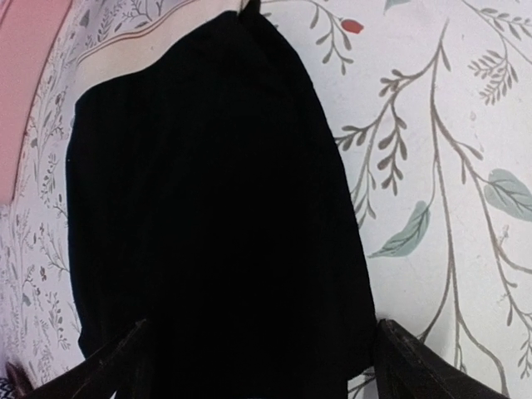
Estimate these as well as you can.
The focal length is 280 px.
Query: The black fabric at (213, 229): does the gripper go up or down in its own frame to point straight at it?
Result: up
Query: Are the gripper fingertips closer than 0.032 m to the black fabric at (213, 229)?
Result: no
